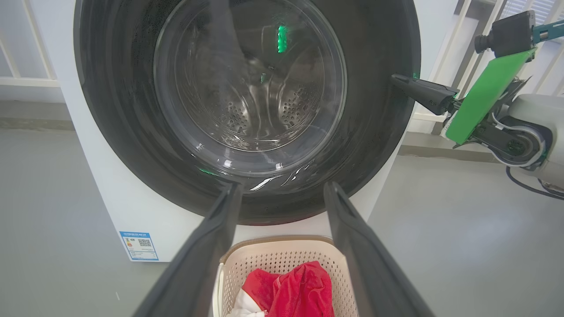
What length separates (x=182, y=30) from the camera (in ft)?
0.974

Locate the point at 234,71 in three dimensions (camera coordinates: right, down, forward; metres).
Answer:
(-0.078, -0.135, 0.353)

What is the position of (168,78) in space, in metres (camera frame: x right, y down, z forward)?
(-0.178, -0.119, 0.335)

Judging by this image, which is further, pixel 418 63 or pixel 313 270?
pixel 313 270

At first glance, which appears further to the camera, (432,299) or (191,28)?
(432,299)

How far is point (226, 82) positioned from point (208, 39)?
0.069 metres

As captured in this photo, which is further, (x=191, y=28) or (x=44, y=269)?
(x=44, y=269)

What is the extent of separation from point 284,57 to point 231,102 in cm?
12.2

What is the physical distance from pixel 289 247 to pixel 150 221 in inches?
12.16

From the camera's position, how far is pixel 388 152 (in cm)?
35.2

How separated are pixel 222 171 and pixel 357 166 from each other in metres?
0.249

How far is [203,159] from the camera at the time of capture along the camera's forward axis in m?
0.403

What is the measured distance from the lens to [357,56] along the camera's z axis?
0.979 ft

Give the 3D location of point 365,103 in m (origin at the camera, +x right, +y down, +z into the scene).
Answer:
(0.129, -0.076, 0.328)

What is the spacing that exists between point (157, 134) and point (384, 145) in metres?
0.367

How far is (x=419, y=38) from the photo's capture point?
0.285 metres

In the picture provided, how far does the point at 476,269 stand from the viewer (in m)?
0.606

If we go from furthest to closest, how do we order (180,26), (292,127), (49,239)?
(49,239)
(292,127)
(180,26)

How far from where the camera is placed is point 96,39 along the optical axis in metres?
0.252

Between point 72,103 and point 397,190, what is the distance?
3.430 feet

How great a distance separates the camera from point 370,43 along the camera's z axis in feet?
0.935

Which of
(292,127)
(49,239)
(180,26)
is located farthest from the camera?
(49,239)

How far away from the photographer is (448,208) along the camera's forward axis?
84.3 cm
